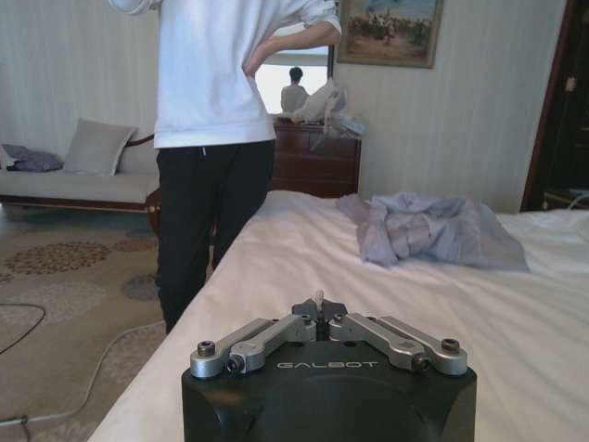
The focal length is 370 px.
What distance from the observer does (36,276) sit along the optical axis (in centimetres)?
205.7

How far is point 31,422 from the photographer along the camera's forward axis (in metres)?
1.101

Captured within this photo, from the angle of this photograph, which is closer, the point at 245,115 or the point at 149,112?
the point at 245,115

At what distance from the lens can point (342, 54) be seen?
3.031m

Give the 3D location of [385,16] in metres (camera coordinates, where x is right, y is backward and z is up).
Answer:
(0.733, -2.945, 1.650)

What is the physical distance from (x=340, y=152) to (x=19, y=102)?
287.0 cm

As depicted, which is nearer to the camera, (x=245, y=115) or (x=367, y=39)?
(x=245, y=115)

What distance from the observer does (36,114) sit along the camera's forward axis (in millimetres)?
3257

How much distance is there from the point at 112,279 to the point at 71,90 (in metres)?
2.071

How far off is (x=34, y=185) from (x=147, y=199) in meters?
0.881

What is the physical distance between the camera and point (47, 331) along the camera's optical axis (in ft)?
5.123

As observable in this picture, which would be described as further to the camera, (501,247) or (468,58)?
(468,58)

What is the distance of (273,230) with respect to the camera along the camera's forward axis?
1006mm

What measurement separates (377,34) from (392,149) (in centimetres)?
94.5

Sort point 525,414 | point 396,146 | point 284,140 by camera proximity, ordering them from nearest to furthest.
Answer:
point 525,414, point 284,140, point 396,146

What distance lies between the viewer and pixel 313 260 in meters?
0.819

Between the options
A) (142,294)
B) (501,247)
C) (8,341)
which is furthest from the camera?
(142,294)

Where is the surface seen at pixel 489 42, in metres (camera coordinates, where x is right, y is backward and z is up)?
(1.590, -2.967, 1.458)

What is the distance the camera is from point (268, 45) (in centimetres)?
101.7

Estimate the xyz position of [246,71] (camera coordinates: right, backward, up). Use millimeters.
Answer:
(-133, -1015, 412)

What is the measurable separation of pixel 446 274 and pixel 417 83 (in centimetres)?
273.5

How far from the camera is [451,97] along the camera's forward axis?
10.149 ft

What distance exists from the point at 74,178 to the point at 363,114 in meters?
2.379
